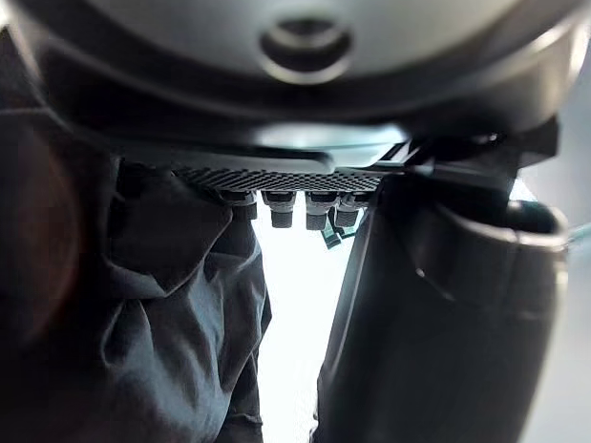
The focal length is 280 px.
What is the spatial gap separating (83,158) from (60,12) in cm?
4.2

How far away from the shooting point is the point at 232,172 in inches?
3.16

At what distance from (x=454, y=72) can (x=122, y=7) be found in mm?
51

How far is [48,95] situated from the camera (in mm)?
51

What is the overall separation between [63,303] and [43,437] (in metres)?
0.031

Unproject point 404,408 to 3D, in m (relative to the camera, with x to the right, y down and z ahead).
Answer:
(0.023, 0.040, 0.057)

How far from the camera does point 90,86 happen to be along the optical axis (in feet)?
0.163

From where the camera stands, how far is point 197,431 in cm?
10.5

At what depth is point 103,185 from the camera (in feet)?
0.255

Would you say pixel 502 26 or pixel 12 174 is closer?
pixel 502 26

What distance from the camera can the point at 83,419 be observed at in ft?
0.216

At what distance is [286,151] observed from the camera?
6.2 centimetres

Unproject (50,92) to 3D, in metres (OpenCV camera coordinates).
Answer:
(-0.041, -0.022, 0.050)

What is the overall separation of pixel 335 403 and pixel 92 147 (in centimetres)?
8.7

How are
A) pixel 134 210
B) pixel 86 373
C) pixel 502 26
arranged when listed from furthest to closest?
1. pixel 134 210
2. pixel 86 373
3. pixel 502 26

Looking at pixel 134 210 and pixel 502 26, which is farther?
pixel 134 210

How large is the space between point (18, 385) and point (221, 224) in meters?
0.070

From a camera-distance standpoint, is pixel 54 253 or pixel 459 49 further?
pixel 54 253

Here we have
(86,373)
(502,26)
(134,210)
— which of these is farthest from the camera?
(134,210)

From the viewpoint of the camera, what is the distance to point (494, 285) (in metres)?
0.050

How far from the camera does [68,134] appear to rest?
7.5 centimetres

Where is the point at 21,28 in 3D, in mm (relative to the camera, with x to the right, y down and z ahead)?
(-40, -28, 43)

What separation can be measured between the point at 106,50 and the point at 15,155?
4.6 centimetres
